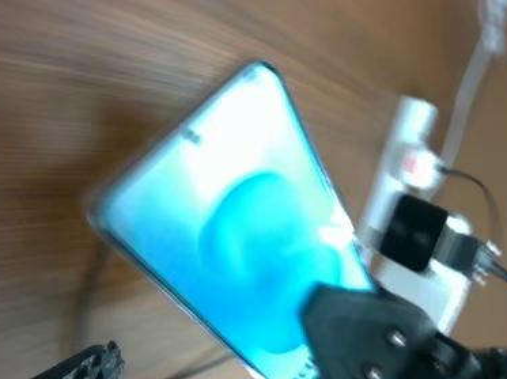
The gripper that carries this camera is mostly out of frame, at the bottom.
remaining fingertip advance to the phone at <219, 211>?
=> 5.5 centimetres
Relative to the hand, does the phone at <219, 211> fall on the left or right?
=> left
